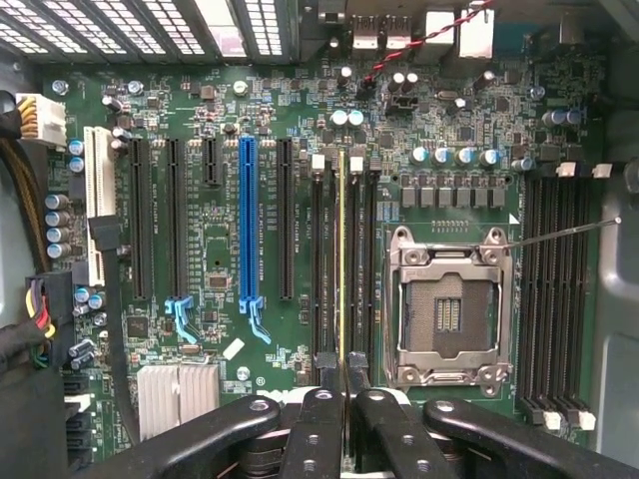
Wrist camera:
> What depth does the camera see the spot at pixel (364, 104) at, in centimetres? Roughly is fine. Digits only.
23
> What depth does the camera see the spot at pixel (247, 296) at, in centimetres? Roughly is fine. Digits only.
22
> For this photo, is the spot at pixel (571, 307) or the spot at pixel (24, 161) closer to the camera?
spot at pixel (24, 161)
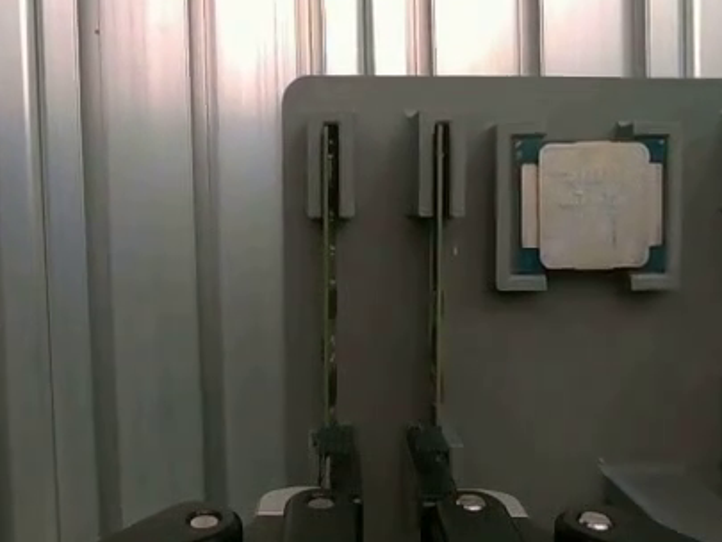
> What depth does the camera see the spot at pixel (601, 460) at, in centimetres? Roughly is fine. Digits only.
26
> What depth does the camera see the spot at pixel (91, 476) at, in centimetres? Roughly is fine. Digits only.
26
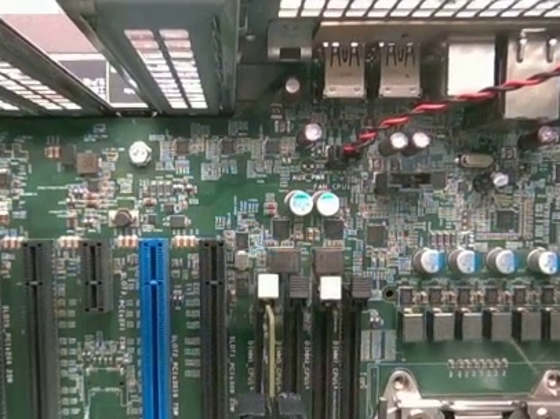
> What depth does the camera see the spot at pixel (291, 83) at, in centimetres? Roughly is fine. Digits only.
18
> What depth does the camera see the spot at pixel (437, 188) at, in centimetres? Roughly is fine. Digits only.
20
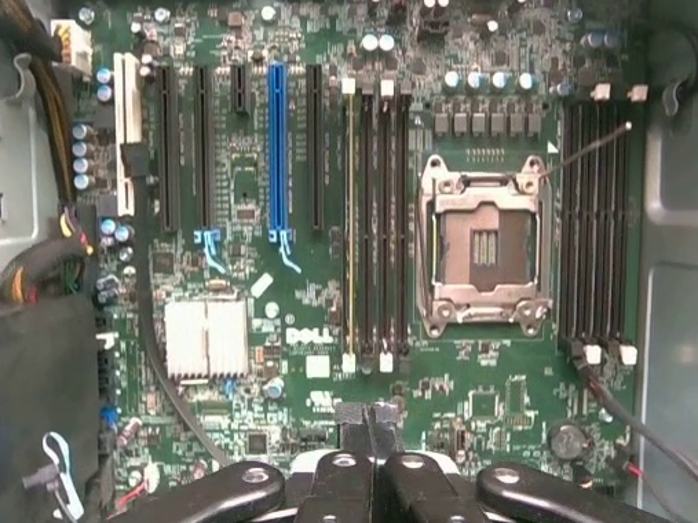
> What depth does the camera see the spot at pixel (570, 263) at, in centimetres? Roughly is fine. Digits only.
31
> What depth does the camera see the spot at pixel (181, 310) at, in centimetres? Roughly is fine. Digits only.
30
